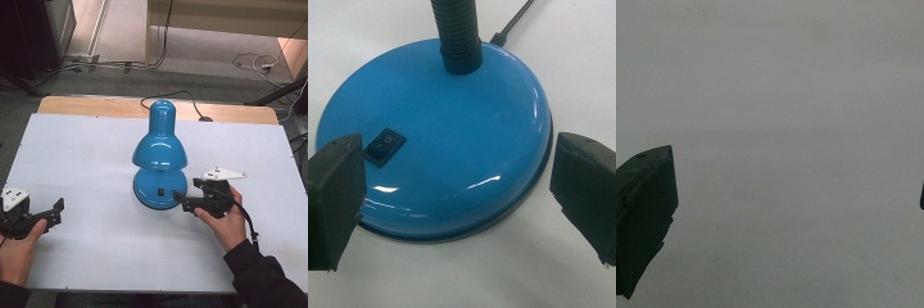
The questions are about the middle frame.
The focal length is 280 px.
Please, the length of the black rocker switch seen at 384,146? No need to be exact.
It measures roughly 2cm.
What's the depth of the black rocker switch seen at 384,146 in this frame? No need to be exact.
15cm or so.
